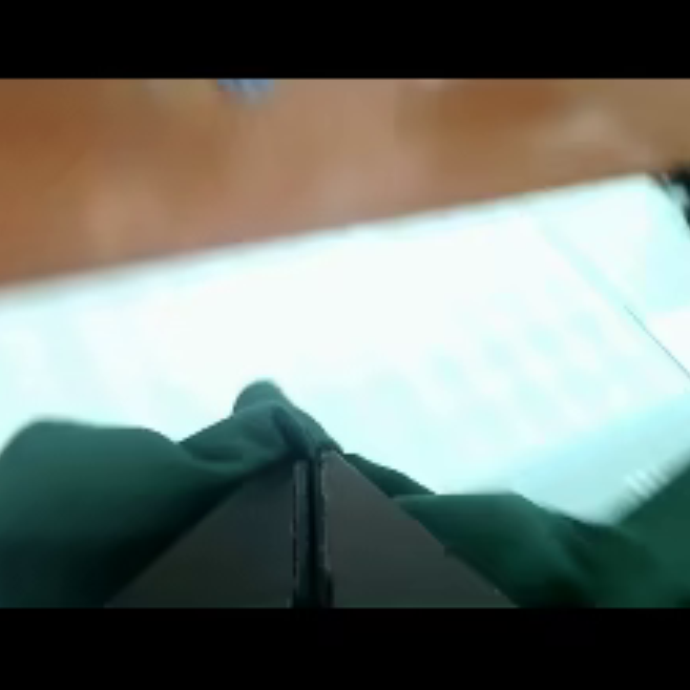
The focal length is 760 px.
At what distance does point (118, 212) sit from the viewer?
32.05 inches

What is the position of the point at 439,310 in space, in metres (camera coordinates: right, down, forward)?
(0.115, -0.042, 0.927)

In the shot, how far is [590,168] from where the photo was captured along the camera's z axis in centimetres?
118.8

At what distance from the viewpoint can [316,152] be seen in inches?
35.16

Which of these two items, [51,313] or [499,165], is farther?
[499,165]

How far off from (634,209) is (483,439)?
58.2 cm

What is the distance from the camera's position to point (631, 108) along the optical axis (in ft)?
3.725

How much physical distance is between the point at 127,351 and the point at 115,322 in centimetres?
4.0

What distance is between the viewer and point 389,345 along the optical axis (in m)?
0.865

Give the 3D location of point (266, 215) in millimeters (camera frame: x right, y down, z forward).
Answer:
(-96, -157, 922)

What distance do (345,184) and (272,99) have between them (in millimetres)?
170

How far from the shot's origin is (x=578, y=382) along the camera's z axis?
0.908 metres

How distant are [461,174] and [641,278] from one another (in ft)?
0.968

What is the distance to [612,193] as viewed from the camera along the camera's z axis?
121.3 cm

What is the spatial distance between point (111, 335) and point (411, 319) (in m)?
0.345

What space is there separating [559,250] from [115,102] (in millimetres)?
634

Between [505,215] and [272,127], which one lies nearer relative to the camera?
[272,127]

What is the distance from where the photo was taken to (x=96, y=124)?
73.7 cm

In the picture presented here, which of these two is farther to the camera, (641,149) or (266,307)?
(641,149)

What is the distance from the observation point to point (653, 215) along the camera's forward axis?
1199mm

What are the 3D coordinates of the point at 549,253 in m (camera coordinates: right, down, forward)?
(0.284, -0.127, 1.064)
